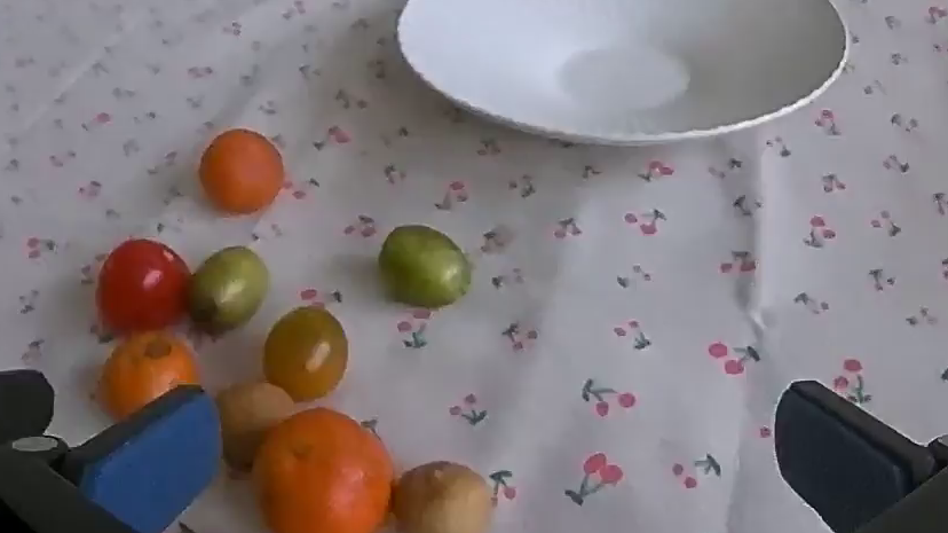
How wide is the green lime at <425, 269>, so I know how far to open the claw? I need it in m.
around 0.034 meters
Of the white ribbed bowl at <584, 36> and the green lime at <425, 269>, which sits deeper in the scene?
the white ribbed bowl
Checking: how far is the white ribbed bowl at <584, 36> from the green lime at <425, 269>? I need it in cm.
around 20.0 centimeters
